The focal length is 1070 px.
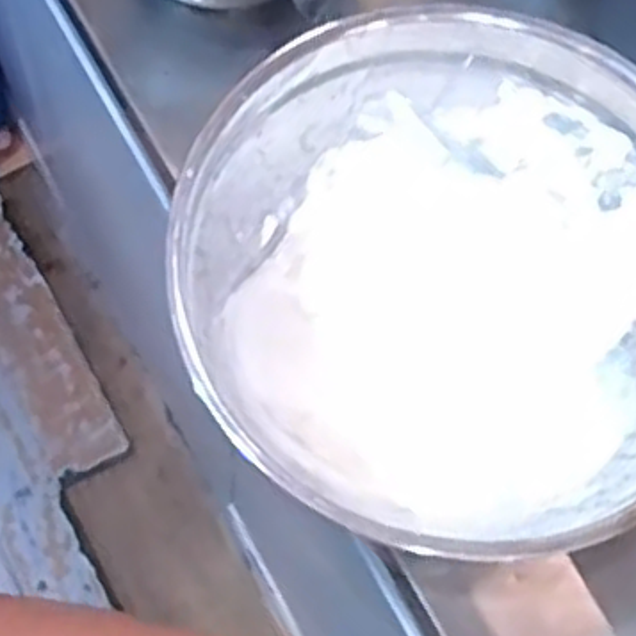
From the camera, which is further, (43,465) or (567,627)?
(43,465)

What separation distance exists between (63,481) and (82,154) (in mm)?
433

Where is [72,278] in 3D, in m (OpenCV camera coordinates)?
(-0.325, -0.052, 1.393)

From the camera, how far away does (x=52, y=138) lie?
141.5cm

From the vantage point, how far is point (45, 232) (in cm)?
141.0

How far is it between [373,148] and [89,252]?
88.2 cm

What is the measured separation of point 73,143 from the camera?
1412mm

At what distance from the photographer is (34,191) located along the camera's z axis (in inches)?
56.20

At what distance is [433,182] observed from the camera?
1.957 ft

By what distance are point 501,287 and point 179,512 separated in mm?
880

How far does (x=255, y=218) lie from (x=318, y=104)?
0.221 feet

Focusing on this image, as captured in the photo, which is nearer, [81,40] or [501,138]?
[501,138]

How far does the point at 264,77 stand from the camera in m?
0.496

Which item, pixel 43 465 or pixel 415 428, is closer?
pixel 415 428

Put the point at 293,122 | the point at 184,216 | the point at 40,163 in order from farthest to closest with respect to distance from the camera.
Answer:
the point at 40,163 > the point at 293,122 > the point at 184,216

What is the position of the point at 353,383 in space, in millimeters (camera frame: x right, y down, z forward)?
(18, 35, 571)

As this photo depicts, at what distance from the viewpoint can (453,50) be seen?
536mm

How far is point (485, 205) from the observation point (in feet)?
1.963

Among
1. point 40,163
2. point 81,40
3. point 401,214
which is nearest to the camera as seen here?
point 401,214

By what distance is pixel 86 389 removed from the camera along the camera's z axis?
136.4cm

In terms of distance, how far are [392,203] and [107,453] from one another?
2.718 ft

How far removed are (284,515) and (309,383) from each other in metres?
0.736

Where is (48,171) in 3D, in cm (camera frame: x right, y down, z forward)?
(-37.1, -20.2, 145.0)
